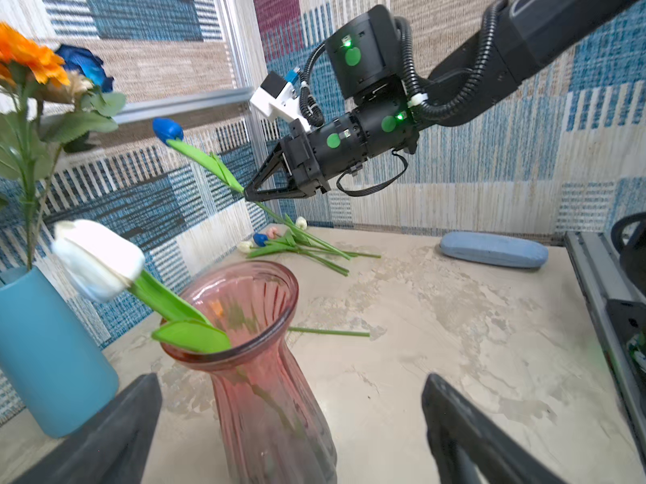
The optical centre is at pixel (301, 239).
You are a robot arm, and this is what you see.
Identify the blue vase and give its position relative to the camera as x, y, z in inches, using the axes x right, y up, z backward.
(-11.7, -6.4, -13.8)
